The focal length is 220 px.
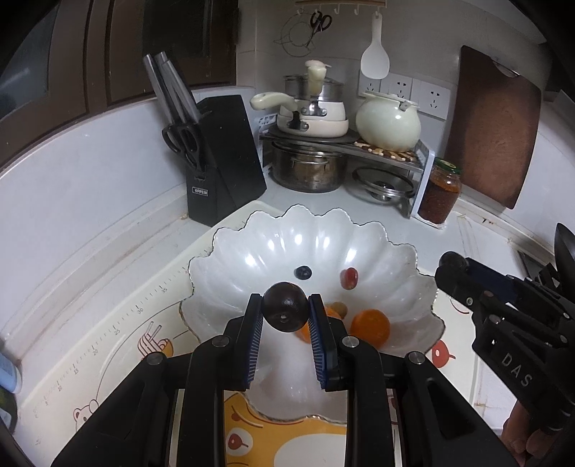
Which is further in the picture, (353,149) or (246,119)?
(353,149)

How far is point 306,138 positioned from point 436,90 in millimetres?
393

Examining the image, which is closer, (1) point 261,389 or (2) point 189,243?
(1) point 261,389

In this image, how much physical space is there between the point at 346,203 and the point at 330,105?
0.763ft

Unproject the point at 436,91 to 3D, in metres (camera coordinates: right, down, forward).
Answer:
(0.394, -0.398, 0.367)

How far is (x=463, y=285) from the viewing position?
4.05 inches

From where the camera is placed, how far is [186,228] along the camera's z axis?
404 mm

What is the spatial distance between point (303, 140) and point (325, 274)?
0.997 feet

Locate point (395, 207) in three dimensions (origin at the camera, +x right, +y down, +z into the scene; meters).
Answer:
(0.278, -0.092, 0.500)

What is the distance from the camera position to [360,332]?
0.212 metres

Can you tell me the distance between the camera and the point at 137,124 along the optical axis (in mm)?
271

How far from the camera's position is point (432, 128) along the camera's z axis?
44.0 cm

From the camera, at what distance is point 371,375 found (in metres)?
0.060

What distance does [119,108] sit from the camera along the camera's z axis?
0.240 metres

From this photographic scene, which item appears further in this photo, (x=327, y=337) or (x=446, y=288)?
(x=446, y=288)

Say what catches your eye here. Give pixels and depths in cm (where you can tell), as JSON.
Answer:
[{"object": "red grape", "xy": [349, 277], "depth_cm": 29.1}, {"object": "dark round fruit", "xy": [284, 311], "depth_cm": 10.9}, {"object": "cream kettle", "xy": [388, 126], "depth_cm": 38.5}, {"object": "small brownish fruit", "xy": [339, 308]}, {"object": "white scalloped bowl", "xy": [251, 252], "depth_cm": 30.3}, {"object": "blueberry", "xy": [302, 272], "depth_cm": 29.9}]

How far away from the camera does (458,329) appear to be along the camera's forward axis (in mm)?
235

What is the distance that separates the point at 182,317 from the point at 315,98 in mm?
464
